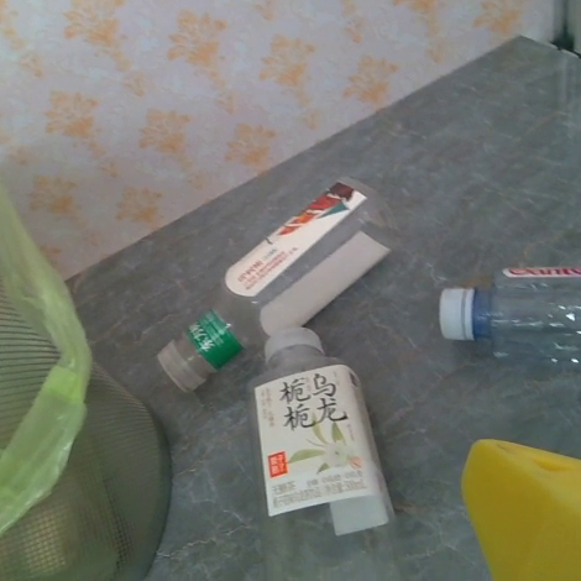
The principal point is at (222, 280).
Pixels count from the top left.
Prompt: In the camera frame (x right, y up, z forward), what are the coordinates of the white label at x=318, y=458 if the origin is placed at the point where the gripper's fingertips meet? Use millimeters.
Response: (51, -60, 165)

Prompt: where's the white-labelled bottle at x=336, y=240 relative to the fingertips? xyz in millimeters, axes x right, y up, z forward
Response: (83, 64, 260)

